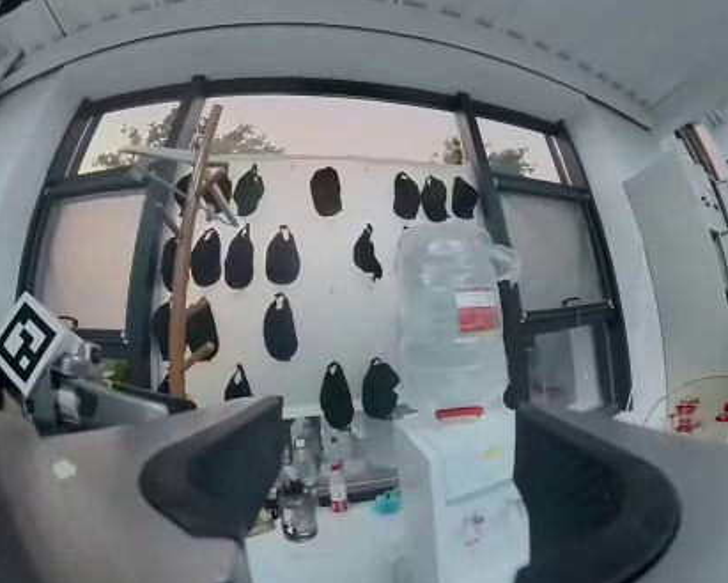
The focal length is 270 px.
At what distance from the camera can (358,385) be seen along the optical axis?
1.14m

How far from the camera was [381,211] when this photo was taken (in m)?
1.30

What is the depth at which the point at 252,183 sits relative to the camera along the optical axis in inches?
48.25

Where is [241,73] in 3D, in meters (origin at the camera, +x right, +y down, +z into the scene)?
(-0.783, -1.307, 1.284)

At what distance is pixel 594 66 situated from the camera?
123.0cm

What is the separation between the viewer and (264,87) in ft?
4.38

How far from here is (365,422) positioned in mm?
1122

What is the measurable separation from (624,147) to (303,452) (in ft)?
9.23

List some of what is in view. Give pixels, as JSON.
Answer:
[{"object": "dispenser", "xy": [461, 537]}]

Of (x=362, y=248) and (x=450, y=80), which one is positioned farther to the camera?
(x=450, y=80)

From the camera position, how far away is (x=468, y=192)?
1.35 metres

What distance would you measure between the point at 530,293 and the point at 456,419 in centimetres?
102.8

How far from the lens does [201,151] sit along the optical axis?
0.59 metres

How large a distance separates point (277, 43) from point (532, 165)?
183.1 cm

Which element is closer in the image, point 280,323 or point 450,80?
point 280,323

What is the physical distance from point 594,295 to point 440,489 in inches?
64.21

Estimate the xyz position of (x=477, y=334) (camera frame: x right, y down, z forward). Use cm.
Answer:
(25.1, 9.8, 56.0)
